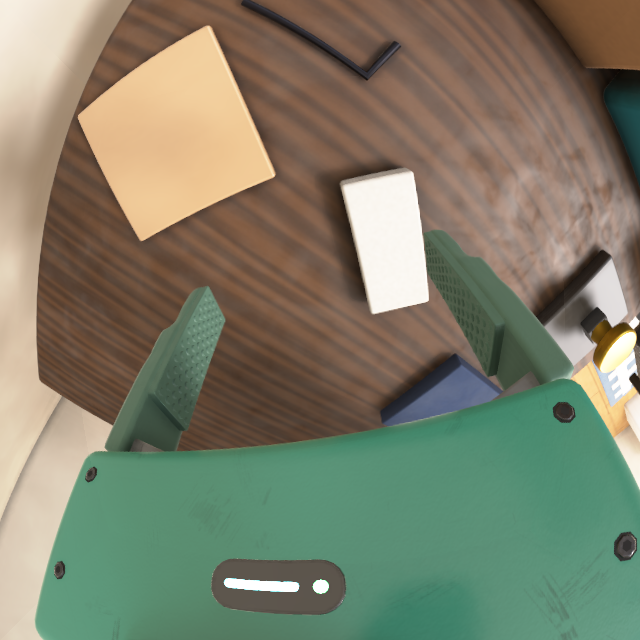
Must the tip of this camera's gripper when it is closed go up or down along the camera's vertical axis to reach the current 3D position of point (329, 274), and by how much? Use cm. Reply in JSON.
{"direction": "up", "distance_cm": 2.4}

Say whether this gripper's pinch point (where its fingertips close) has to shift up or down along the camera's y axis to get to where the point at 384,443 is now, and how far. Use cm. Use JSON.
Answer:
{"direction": "down", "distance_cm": 3.9}

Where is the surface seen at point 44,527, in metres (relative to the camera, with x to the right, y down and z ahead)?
(-1.225, 0.922, 0.766)

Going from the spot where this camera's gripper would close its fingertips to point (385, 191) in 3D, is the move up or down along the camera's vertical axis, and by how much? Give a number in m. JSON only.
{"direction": "up", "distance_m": 0.083}

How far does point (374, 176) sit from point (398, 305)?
0.125m

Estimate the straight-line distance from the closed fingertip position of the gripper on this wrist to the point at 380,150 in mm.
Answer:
157

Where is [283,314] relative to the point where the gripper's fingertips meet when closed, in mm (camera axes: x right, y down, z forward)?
(-37, 14, 183)

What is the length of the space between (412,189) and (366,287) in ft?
0.325

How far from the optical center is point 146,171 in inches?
8.85

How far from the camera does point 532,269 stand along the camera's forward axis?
11.56 inches

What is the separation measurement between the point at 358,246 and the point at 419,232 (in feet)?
0.180

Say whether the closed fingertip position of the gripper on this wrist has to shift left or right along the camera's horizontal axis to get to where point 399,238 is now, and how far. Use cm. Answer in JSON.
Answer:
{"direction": "right", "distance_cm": 7.0}

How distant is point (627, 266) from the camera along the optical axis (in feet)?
0.926

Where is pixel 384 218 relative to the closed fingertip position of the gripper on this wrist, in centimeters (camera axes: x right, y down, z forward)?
(5.5, -6.4, 10.0)

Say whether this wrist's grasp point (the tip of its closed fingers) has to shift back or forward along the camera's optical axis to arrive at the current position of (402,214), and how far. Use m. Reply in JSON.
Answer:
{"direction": "forward", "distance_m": 0.098}

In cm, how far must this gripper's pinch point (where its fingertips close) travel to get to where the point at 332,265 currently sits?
15.4

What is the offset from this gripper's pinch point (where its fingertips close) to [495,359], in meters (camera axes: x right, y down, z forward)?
(0.054, 0.032, -0.062)

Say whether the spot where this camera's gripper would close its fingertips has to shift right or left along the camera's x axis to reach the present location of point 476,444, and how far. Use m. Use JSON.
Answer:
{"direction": "right", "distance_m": 0.025}

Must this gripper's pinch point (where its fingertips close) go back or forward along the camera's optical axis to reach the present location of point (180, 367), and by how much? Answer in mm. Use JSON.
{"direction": "back", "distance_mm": 37}

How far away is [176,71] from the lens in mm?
176
